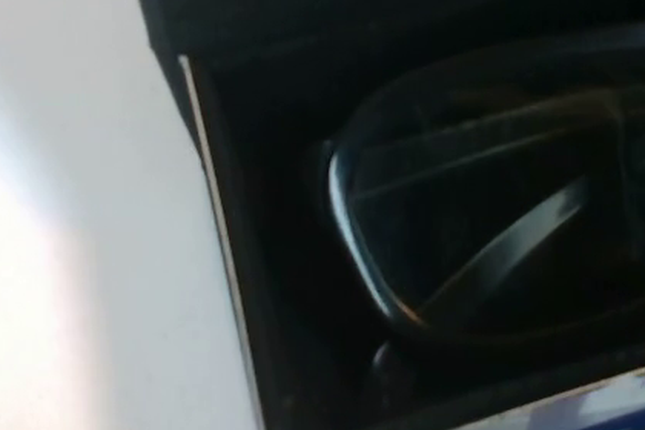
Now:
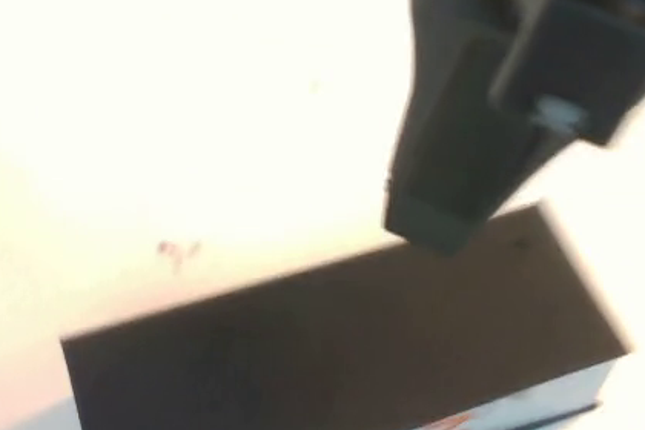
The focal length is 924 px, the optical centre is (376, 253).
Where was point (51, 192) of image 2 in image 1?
out of view
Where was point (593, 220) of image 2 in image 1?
out of view
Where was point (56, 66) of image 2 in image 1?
out of view
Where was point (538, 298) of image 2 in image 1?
out of view
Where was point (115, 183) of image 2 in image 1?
out of view
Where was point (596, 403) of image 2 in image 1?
out of view
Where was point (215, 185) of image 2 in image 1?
out of view
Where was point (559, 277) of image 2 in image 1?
out of view
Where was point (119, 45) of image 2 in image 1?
out of view
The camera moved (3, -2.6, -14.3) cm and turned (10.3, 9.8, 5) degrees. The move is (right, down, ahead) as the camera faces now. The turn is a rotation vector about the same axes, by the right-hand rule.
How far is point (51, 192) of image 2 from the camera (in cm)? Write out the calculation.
Match in image 1: out of view, so can't triangulate
Depth by eye ≈ 35.6 cm
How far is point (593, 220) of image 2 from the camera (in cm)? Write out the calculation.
Match in image 1: out of view, so can't triangulate
Depth by eye ≈ 35.5 cm
